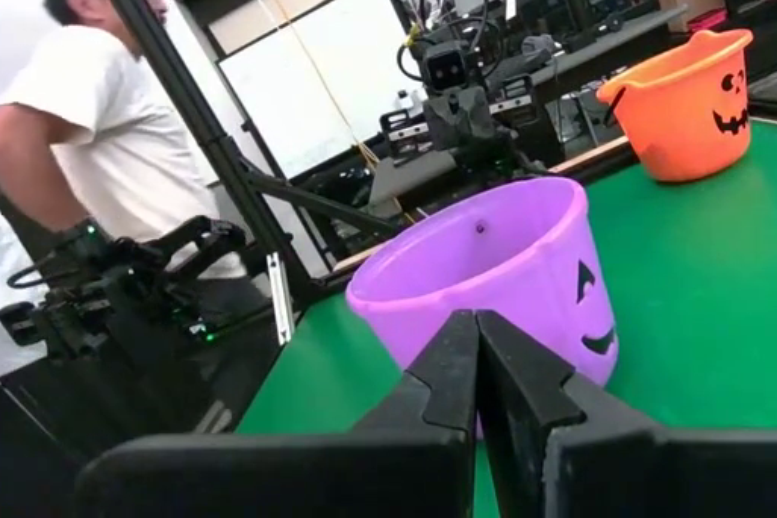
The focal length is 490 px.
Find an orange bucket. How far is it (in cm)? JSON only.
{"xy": [676, 99], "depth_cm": 52.1}
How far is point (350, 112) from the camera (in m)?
3.821
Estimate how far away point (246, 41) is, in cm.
366.9
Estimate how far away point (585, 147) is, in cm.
108.4
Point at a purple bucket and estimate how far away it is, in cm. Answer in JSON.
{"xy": [544, 285], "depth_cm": 27.7}
